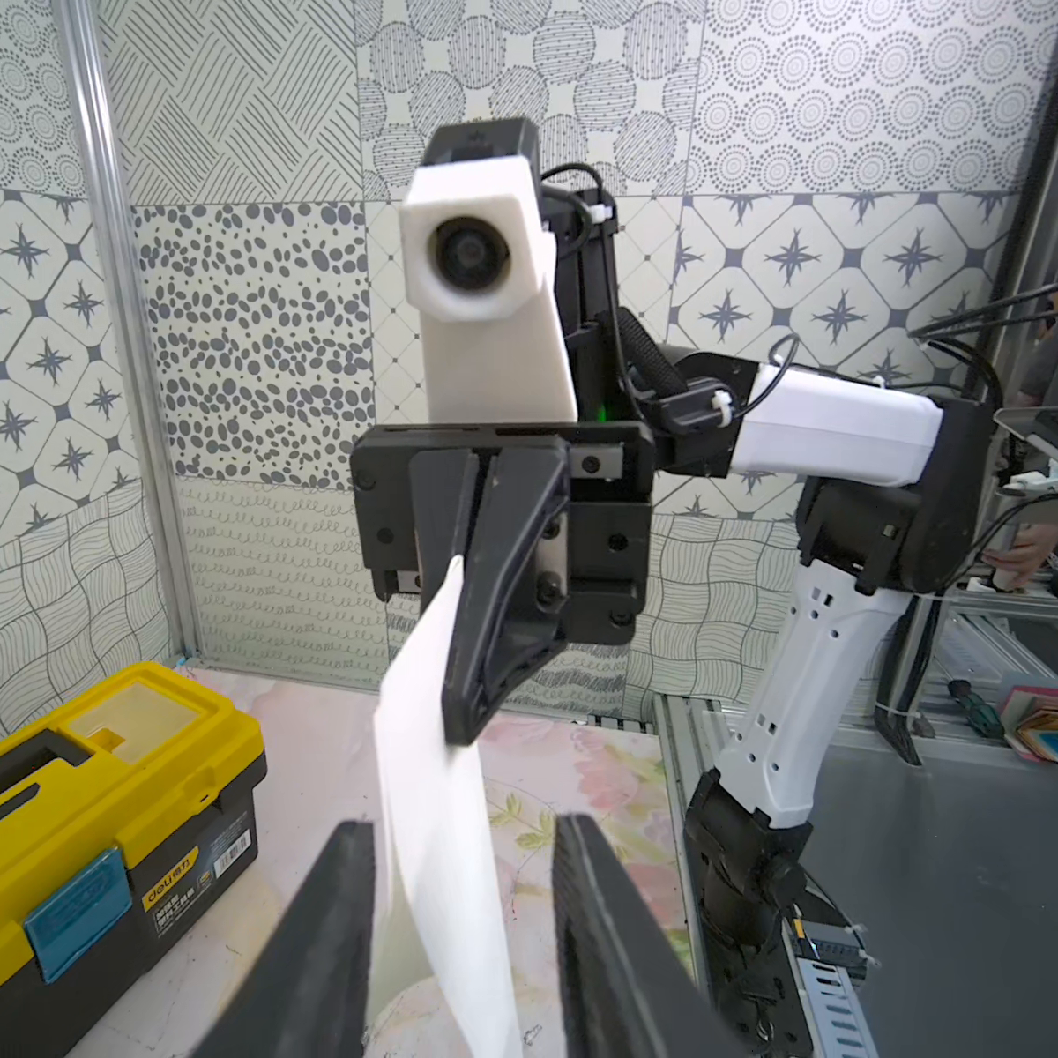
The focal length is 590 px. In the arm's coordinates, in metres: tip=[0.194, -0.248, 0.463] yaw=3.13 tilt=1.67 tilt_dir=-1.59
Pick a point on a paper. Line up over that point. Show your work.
Paper: at (434, 825)
Spot straight below the gripper: (476, 1013)
Error right in the image ~ -0.007 m
Error up in the image ~ 0.018 m
Image right, in the arm's axes = (cos(yaw), sin(yaw)) = (cos(3.13), sin(3.13)) = (-1.000, 0.012)
Image up, in the arm's axes = (-sin(yaw), cos(yaw)) = (-0.012, -1.000)
Move = error right * image right + error up * image up = -0.007 * (-1.000, 0.012) + 0.018 * (-0.012, -1.000) = (0.007, -0.018) m
Goal = tip + move = (0.194, -0.248) + (0.007, -0.018) = (0.201, -0.266) m
Distance to move = sqrt(0.007**2 + (-0.018)**2) = 0.019 m
Lined up before the move (within 0.02 m)? 0.019 < 0.02, so yes
